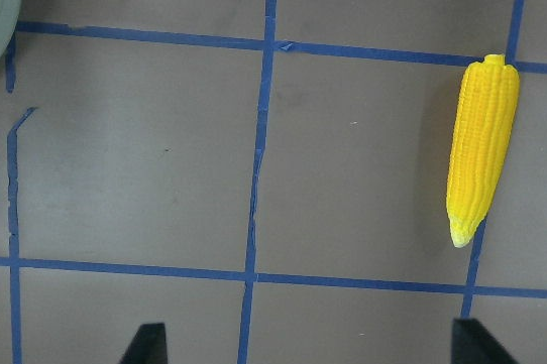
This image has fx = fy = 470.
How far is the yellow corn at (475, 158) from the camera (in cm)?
45.3
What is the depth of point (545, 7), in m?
0.449
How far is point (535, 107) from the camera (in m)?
0.469
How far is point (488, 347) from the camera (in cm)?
12.4
